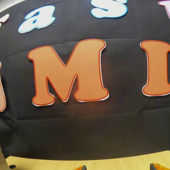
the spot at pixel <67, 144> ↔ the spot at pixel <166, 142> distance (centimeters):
55
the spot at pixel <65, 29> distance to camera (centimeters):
61
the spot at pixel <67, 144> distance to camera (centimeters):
60
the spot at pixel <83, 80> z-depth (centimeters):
57
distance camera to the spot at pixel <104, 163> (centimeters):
54
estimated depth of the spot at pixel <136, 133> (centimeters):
55
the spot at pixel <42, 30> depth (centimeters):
63
